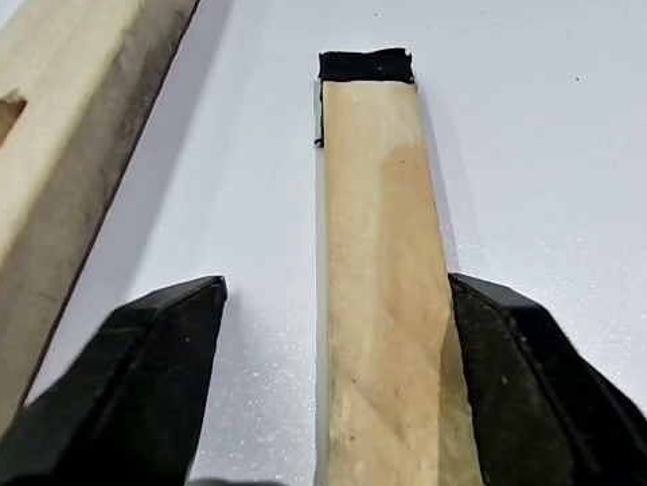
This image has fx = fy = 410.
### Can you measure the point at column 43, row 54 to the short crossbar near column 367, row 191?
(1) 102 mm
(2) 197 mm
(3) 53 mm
(1) 102 mm

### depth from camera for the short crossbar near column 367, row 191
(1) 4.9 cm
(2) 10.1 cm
(2) 10.1 cm

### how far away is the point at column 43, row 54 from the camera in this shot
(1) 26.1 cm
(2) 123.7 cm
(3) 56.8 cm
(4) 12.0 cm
(4) 12.0 cm

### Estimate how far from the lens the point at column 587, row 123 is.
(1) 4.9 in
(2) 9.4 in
(1) 4.9 in

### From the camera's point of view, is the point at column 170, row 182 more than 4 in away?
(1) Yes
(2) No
(1) Yes

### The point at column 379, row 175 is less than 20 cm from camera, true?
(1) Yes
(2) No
(1) Yes

